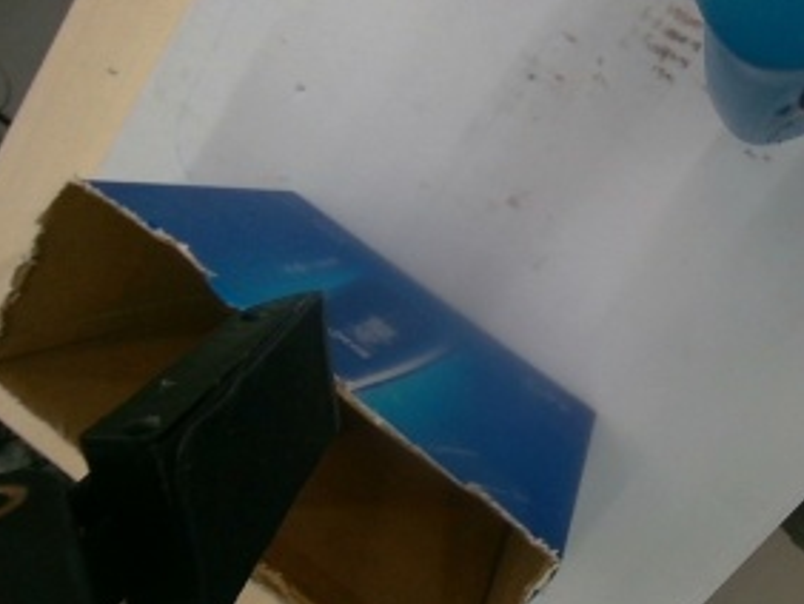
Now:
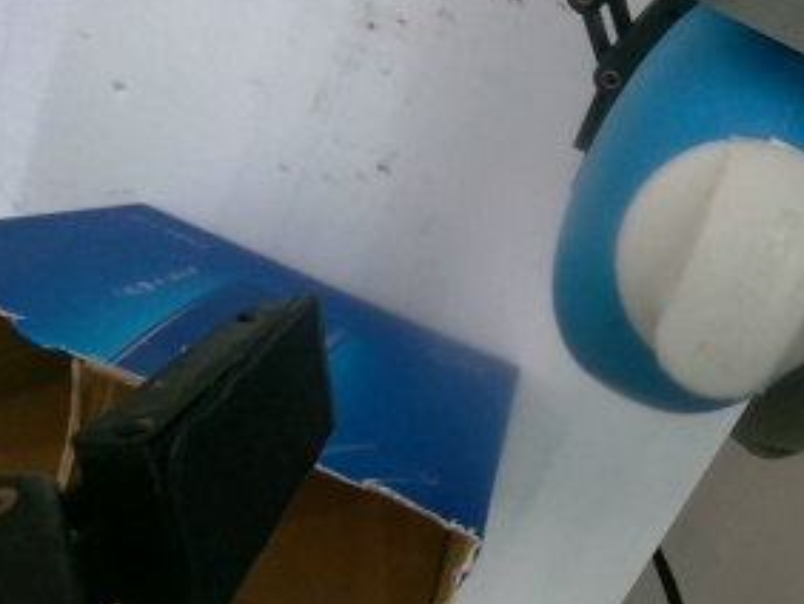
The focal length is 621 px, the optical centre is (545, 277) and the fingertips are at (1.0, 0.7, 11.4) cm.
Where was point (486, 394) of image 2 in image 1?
[566, 430]
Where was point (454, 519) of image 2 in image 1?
[540, 538]
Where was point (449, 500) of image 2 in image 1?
[536, 518]
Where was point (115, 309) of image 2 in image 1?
[278, 282]
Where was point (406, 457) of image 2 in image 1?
[503, 471]
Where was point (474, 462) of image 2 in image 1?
[556, 489]
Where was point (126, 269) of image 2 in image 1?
[285, 249]
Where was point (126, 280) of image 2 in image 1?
[287, 259]
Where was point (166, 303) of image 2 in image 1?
[315, 286]
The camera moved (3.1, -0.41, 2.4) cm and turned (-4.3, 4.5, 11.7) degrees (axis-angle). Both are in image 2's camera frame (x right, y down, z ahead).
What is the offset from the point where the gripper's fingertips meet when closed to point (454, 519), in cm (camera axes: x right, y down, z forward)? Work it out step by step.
In image 1: (540, 538)
Lens distortion: small
Corrected for the turn = (540, 538) rotated by (4.3, -4.5, -11.7) degrees = (539, 486)
Parallax in x = 539 - 454 = 85 px
Pixels from centre = 539 - 545 = -6 px
Depth = (focal length × move right - pixels from centre × move ahead) / parallax = (621 × 3.1 - (-6) × 2.4) / 85 = (1925.1 - (-14.4)) / 85 = 1939.5 / 85 = 22.8 cm
Right of the camera = (x - centre x) × depth / focal length = (454 - 545) × 22.8 / 621 = -3.3 cm
Down from the camera = (y - centre y) × depth / focal length = (519 - 277) × 22.8 / 621 = 8.9 cm
Offset = (right, down, depth) - fingertips = (-3.3, 8.9, 22.8) - (1.0, 0.7, 11.4) = (-4.3, 8.2, 11.4) cm
Is that point where the fingertips would close? no
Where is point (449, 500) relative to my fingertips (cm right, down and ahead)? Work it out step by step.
In image 1: (536, 518)
Lens distortion: small
Corrected for the turn = (536, 518) rotated by (4.3, -4.5, -11.7) degrees = (532, 468)
Parallax in x = 532 - 449 = 83 px
Pixels from centre = 532 - 545 = -13 px
Depth = (focal length × move right - pixels from centre × move ahead) / parallax = (621 × 3.1 - (-13) × 2.4) / 83 = (1925.1 - (-31.2)) / 83 = 1956.3 / 83 = 23.6 cm
Right of the camera = (x - centre x) × depth / focal length = (449 - 545) × 23.6 / 621 = -3.6 cm
Down from the camera = (y - centre y) × depth / focal length = (500 - 277) × 23.6 / 621 = 8.5 cm
Offset = (right, down, depth) - fingertips = (-3.6, 8.5, 23.6) - (1.0, 0.7, 11.4) = (-4.6, 7.8, 12.2) cm
Is that point where the fingertips would close? no
